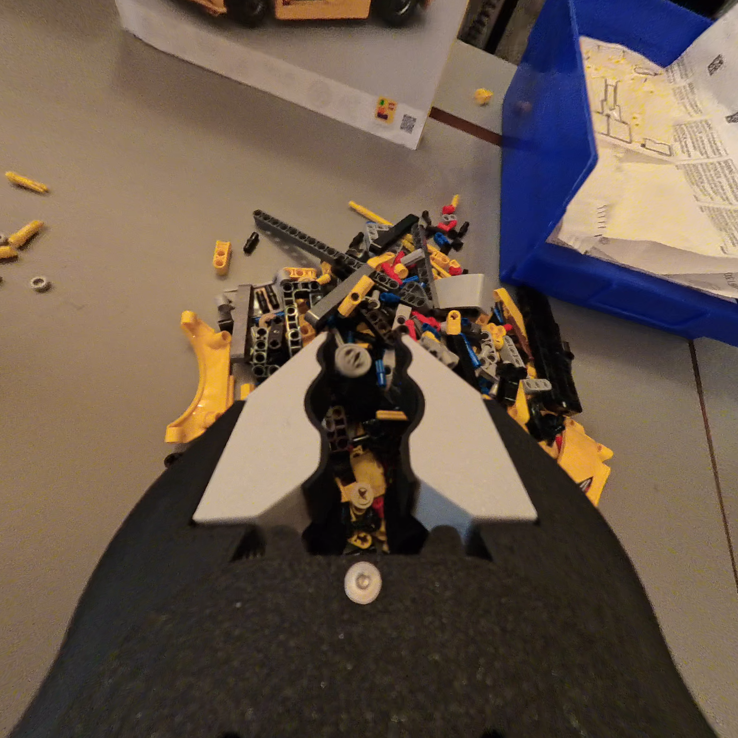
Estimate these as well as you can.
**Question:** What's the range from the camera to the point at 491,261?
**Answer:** ~0.261 m

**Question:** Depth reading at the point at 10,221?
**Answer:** ~0.186 m

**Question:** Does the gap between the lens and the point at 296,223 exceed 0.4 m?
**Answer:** No

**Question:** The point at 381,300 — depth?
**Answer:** ~0.184 m

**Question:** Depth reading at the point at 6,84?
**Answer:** ~0.221 m

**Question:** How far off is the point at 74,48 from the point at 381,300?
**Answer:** ~0.329 m

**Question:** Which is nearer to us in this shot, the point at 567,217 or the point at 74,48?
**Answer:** The point at 567,217

